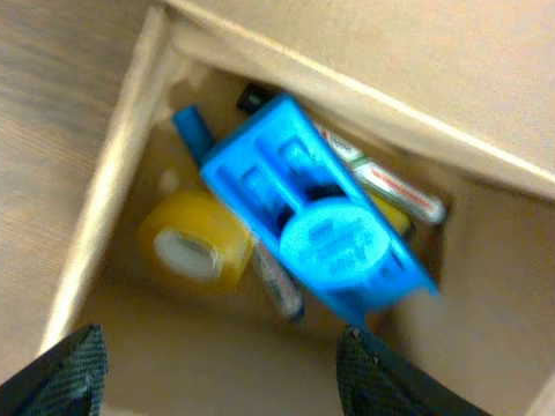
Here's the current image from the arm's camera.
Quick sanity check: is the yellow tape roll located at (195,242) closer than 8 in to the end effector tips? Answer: yes
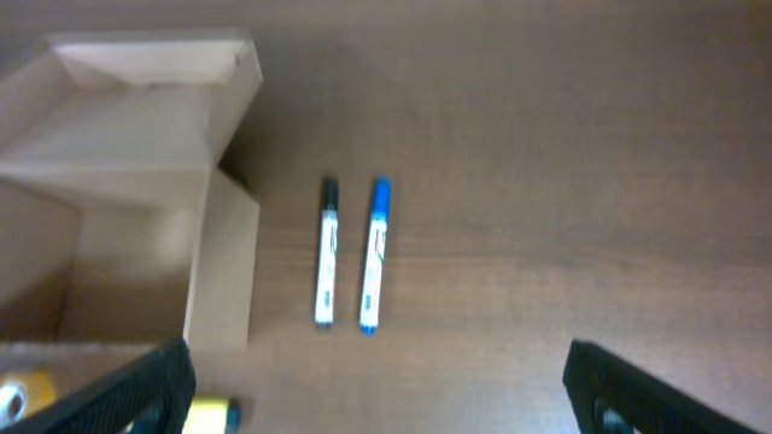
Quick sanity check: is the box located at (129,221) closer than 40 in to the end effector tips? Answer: yes
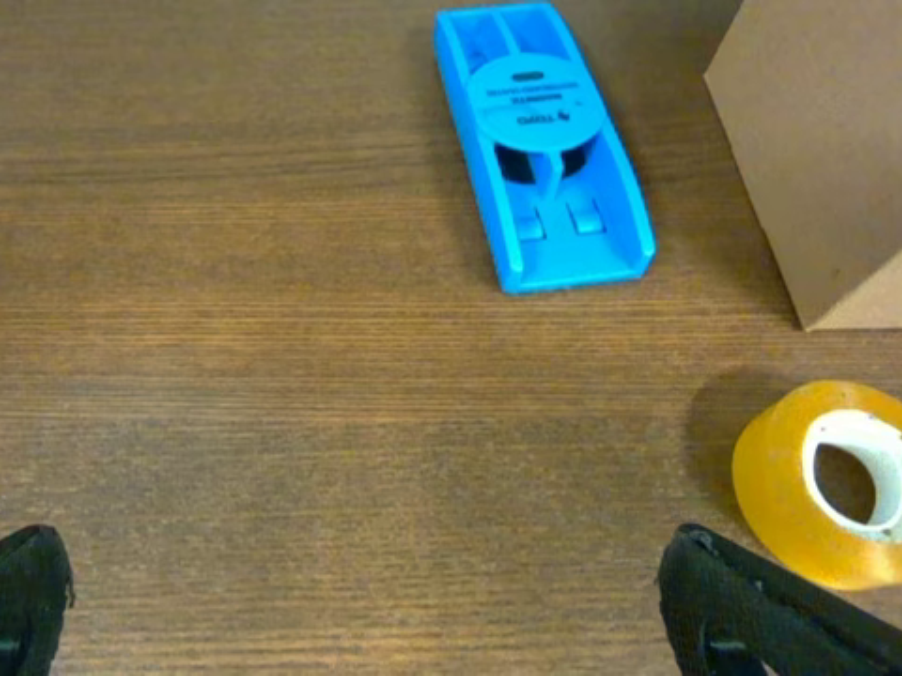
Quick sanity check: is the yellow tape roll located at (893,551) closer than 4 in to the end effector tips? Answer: no
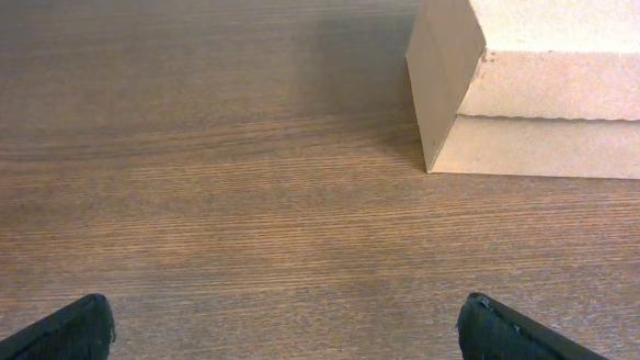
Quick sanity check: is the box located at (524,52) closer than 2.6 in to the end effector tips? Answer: no
